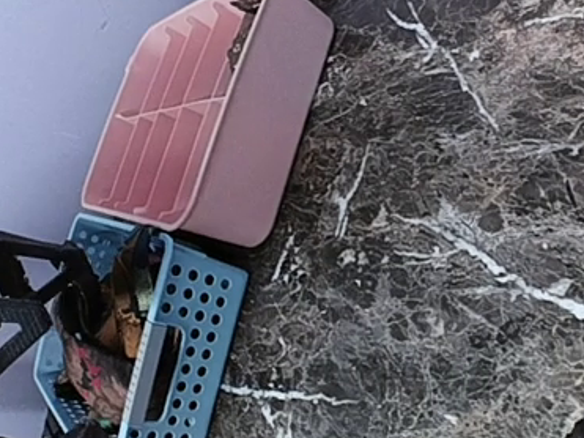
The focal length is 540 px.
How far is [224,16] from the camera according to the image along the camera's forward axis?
1.656 feet

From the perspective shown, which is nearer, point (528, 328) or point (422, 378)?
point (528, 328)

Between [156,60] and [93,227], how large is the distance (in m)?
0.215

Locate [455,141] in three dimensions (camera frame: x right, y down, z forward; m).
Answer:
(0.102, -0.048, 0.322)

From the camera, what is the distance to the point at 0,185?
70.1cm

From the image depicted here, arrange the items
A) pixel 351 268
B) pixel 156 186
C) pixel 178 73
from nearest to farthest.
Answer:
1. pixel 351 268
2. pixel 156 186
3. pixel 178 73

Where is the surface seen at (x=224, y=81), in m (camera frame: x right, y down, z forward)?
(-0.059, -0.118, 0.454)

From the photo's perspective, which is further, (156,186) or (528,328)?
(156,186)

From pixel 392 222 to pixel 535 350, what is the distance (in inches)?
5.17

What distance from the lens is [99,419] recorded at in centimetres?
46.1

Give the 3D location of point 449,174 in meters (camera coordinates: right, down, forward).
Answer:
(0.096, -0.027, 0.319)

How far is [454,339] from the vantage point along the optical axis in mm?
282

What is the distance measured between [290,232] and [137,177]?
19.9 cm

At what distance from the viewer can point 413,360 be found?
0.299 m

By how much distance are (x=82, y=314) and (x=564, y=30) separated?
41.6 centimetres

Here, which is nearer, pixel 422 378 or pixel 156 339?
pixel 422 378

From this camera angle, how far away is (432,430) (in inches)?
10.75

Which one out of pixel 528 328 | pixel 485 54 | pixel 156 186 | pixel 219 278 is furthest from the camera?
pixel 156 186

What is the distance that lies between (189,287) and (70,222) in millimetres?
449

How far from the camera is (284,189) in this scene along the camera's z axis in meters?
0.446

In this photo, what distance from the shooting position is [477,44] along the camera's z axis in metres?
0.329

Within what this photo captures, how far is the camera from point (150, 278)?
0.397 m

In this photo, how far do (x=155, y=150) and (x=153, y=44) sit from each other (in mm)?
173
